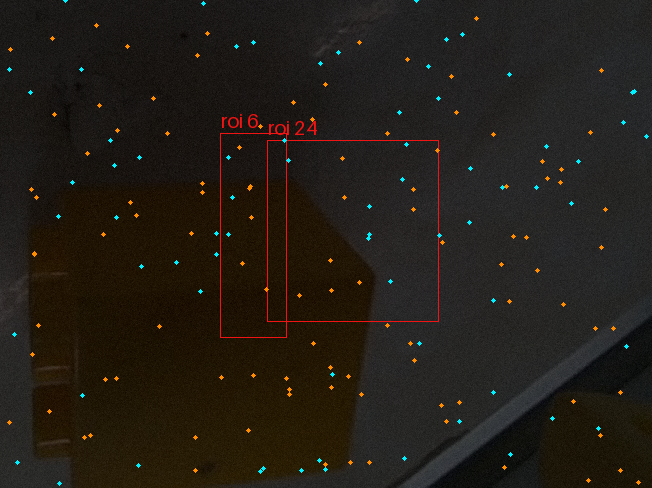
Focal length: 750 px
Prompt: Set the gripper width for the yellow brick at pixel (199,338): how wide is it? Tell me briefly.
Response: 1.7 inches wide.

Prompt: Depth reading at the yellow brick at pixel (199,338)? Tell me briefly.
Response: 3.6 inches or so.

